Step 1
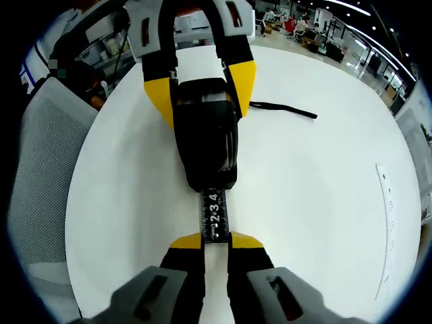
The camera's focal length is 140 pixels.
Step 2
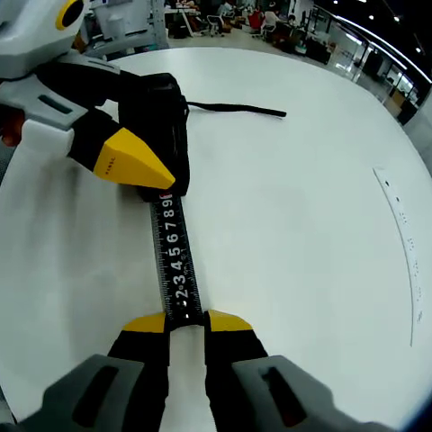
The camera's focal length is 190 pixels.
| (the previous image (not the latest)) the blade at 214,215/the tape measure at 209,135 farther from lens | the blade |
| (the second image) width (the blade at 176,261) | 2.2 cm |
